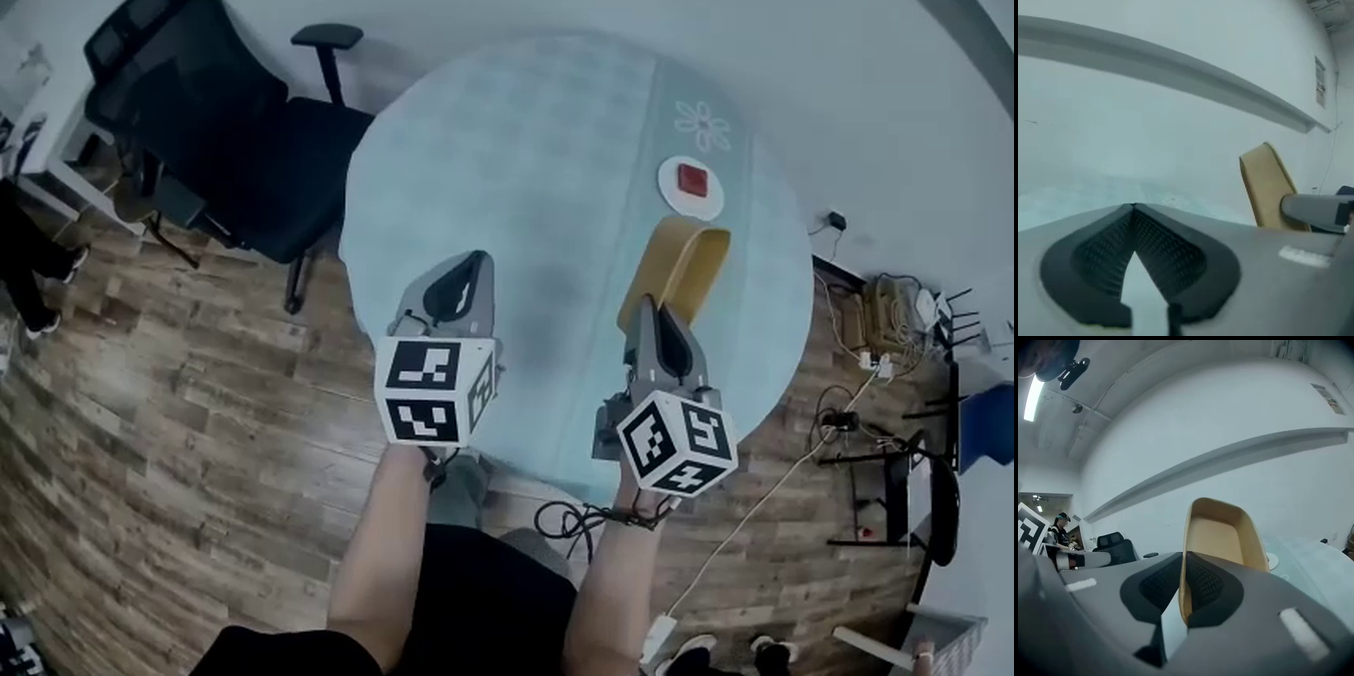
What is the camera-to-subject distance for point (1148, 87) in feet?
2.779

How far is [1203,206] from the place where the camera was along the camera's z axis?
0.875 m

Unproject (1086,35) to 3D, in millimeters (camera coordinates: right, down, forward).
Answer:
(-455, -655, 530)

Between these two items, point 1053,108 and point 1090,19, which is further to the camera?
point 1053,108

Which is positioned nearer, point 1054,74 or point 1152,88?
point 1054,74

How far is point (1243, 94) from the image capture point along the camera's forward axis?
1.267m

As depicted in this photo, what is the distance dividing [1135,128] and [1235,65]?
0.745 metres

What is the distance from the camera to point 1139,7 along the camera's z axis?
543mm

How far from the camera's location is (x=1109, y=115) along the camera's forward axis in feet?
2.530

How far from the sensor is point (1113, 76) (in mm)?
720

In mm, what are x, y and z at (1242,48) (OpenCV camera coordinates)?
(434, -752, 952)

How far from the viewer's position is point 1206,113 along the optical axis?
1109 millimetres

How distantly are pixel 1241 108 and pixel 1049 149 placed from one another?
1.357m

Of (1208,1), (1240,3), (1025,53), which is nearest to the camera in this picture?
(1025,53)

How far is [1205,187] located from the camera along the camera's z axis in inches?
50.00

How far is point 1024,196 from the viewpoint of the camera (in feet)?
1.292

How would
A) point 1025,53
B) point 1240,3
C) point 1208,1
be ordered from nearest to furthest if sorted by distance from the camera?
point 1025,53 → point 1208,1 → point 1240,3

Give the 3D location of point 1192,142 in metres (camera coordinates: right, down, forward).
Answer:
(0.046, -0.161, 1.103)

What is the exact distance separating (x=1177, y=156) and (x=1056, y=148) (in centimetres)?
72.0

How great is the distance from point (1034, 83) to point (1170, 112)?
0.799 metres

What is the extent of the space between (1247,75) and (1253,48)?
230 millimetres

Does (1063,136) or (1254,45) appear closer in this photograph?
(1063,136)

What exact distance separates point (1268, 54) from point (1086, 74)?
4.369 feet
